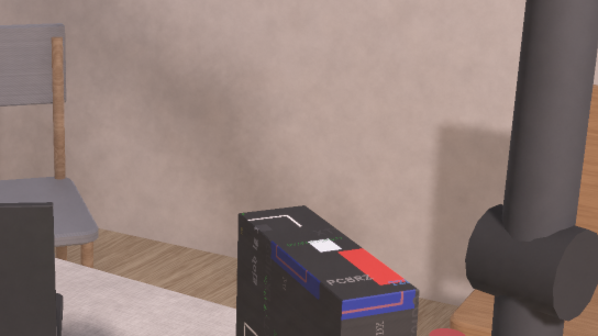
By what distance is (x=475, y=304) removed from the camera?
7.963 ft

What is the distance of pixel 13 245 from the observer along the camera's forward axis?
116.3 centimetres

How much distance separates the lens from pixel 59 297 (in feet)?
4.714

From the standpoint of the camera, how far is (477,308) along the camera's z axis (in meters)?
2.413

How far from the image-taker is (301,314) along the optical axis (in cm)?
87.8

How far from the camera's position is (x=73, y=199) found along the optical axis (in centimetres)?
293.3

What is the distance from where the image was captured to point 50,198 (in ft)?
9.629

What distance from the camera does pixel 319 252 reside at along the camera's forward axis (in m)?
0.898

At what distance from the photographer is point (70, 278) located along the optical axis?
152.1cm
